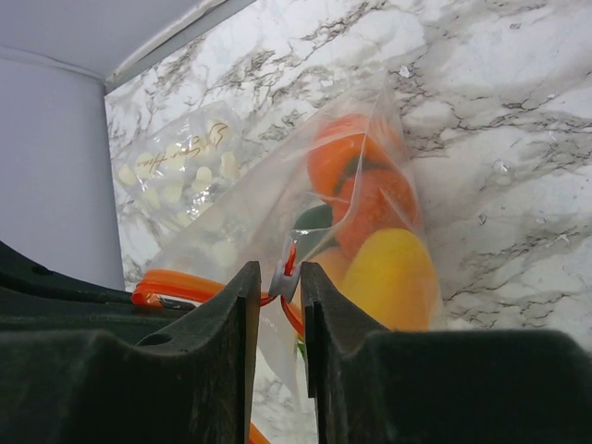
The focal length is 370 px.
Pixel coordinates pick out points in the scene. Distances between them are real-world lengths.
1. Based on this photo, what's the distance between pixel (523, 41) and pixel (226, 119)?
Roughly 273 mm in a straight line.
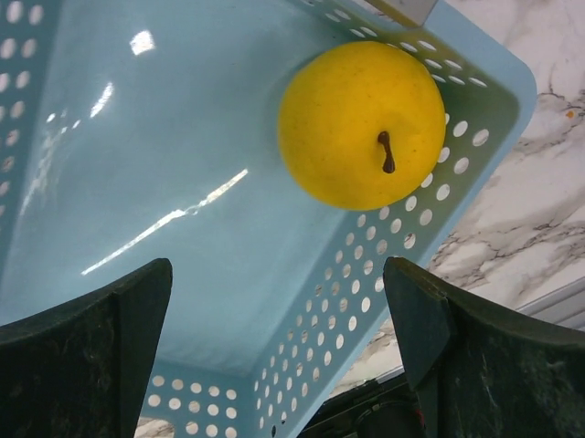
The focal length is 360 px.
2. Based on this photo, what's the distance between pixel (38, 256) and pixel (14, 386)?
Roughly 203 mm in a straight line.
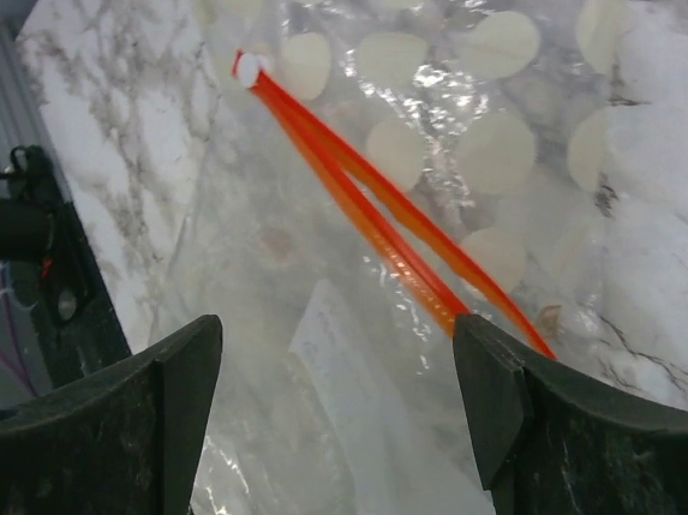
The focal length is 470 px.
3. Based on this photo, what's the distance between pixel (93, 370) and pixel (187, 148)?
Roughly 237 mm in a straight line.
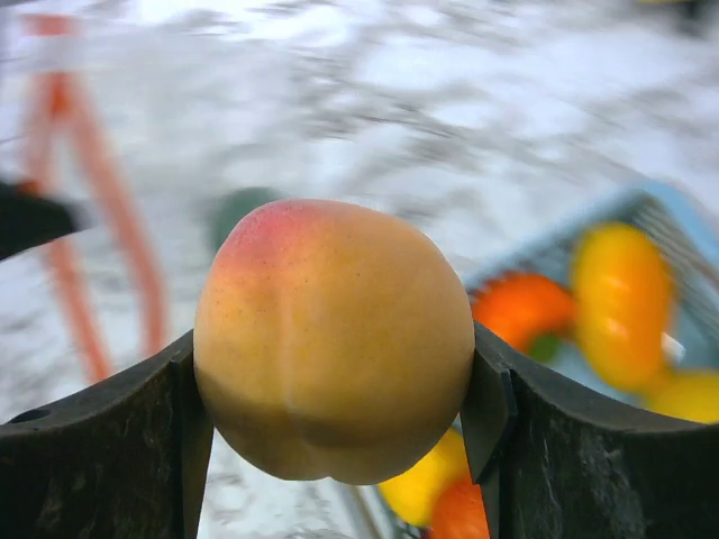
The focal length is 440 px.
4. Based on this photo, what's the distance between pixel (289, 340) and pixel (173, 268)?
Roughly 470 mm in a straight line.
